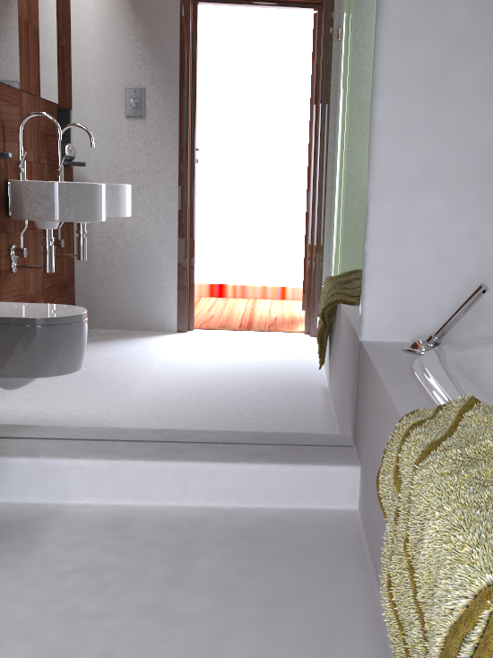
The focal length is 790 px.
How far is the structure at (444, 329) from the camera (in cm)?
218.1
